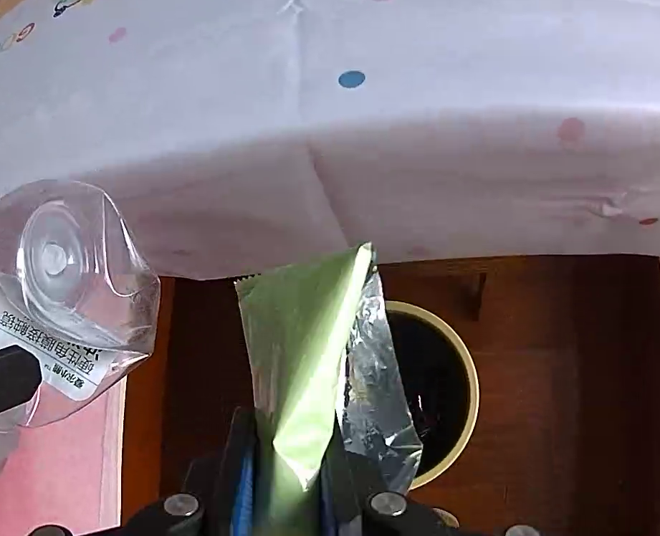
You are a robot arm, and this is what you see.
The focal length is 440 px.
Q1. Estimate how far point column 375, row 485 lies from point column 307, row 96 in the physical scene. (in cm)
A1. Roughly 13.4 cm.

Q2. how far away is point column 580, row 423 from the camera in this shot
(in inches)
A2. Roughly 26.5 in.

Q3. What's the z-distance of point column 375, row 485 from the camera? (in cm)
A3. Roughly 8.0 cm.

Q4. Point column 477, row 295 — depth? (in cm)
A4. Roughly 71.3 cm.

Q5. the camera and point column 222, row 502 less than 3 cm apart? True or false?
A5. False.

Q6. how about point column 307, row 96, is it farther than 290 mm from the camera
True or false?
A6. False.

